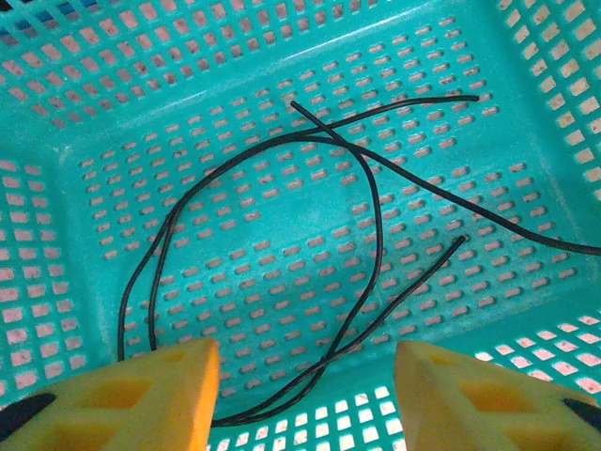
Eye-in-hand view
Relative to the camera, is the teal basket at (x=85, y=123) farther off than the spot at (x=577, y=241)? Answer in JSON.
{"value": true}
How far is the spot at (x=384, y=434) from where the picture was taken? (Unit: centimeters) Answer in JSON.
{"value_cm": 14.9}
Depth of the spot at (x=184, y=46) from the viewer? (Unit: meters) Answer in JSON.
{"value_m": 0.200}
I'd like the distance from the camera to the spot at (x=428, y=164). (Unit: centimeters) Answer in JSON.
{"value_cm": 20.9}
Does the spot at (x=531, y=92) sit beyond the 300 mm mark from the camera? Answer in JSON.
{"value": false}
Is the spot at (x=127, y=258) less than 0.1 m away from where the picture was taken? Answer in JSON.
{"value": false}
